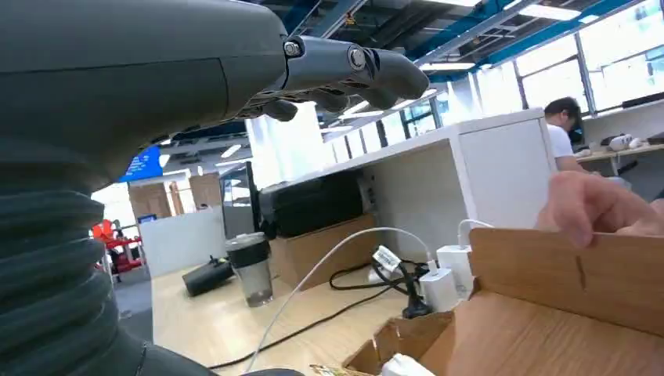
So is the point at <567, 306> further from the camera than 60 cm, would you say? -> No.
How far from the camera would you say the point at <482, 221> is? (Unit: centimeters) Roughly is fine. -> 43 cm.
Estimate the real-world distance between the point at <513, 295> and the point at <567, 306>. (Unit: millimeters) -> 49 mm.
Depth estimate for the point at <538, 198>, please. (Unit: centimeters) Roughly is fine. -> 49 cm.
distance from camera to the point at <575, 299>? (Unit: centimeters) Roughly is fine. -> 27 cm.
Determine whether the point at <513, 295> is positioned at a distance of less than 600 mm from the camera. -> Yes.
